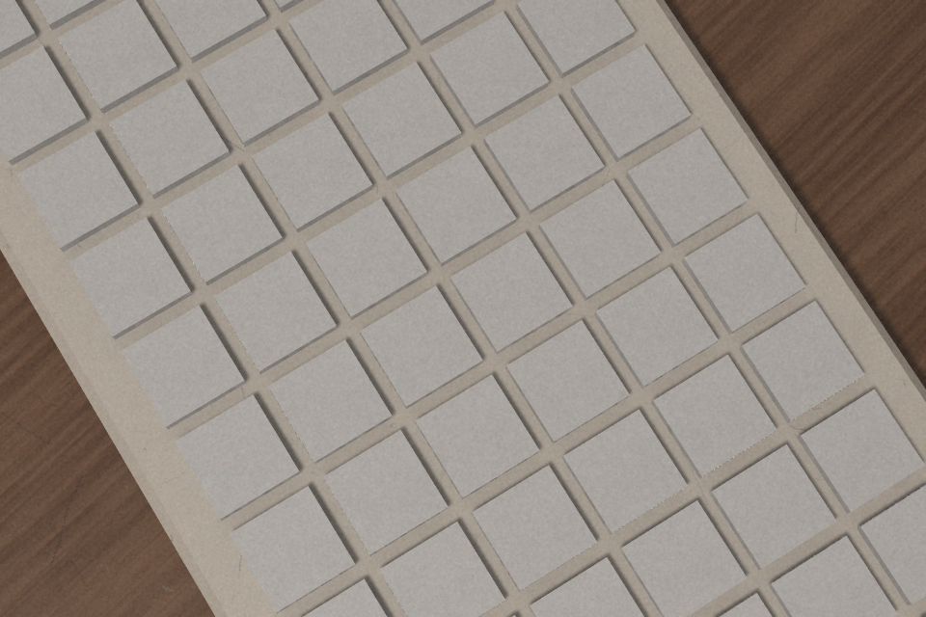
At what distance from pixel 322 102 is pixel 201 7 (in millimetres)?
29

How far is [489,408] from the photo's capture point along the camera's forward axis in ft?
1.081

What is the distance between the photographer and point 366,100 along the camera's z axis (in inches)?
13.41

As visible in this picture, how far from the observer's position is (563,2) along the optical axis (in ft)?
1.134

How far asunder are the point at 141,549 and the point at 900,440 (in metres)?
0.138

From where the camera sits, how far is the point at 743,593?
32.7 cm

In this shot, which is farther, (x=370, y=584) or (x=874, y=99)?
(x=874, y=99)

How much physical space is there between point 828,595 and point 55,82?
166 millimetres

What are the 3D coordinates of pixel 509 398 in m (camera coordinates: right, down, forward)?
(0.008, 0.016, 0.333)

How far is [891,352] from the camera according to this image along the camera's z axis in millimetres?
337

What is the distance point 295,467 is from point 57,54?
0.090 metres

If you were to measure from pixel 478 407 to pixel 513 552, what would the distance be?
0.026m

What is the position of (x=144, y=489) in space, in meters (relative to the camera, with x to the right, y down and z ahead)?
(-0.056, 0.032, 0.329)

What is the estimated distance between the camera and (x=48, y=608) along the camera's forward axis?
0.337 m

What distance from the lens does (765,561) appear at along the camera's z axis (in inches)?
12.80

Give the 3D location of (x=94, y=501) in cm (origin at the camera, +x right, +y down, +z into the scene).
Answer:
(-6.8, 3.6, 34.1)

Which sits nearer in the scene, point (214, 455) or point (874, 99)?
point (214, 455)

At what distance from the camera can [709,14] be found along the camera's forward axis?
14.33 inches

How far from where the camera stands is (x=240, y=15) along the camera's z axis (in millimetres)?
343

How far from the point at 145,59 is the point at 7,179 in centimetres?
3.3

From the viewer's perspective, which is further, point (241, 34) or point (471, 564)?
point (241, 34)
